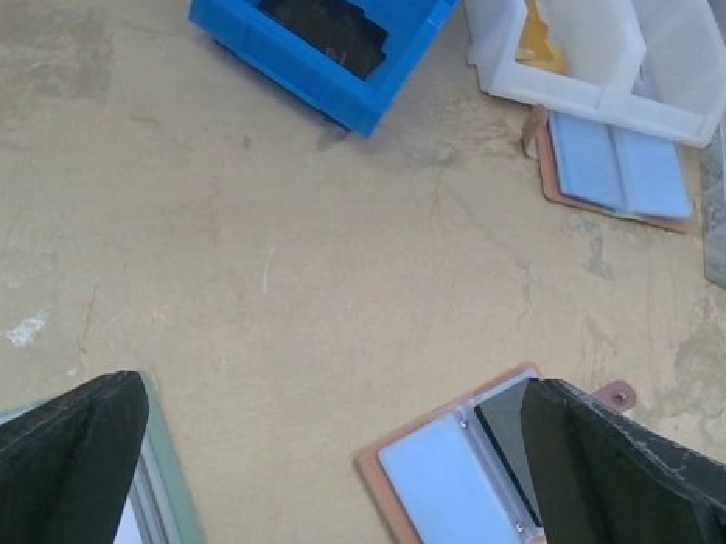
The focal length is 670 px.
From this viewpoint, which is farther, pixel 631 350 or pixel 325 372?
pixel 631 350

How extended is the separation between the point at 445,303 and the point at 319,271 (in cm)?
9.5

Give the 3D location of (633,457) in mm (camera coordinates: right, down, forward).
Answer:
(38, 26, 94)

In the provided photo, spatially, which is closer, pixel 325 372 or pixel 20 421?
pixel 20 421

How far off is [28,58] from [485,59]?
0.35 metres

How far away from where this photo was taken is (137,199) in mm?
424

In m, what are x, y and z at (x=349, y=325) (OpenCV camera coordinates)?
(-0.009, 0.036, 0.443)

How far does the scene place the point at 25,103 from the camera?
1.390ft

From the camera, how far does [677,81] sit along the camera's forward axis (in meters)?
0.66

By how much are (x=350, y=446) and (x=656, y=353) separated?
280mm

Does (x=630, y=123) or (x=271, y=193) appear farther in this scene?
(x=630, y=123)

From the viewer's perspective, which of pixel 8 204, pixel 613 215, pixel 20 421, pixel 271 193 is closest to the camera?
pixel 20 421

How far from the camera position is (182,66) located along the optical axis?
0.48 m

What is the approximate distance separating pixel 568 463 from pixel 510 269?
408mm

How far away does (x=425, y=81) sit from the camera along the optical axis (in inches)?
22.28

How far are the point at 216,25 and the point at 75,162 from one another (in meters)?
0.14

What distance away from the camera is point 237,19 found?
45.1 centimetres

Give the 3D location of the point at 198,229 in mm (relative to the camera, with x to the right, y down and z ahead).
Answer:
(-106, -27, 431)

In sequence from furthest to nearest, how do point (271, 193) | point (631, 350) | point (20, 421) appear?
1. point (631, 350)
2. point (271, 193)
3. point (20, 421)

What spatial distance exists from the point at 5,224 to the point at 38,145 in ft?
0.19

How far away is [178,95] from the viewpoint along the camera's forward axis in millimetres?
468

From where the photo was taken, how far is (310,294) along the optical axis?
0.44 m

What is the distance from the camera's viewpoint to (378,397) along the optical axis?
0.43 meters
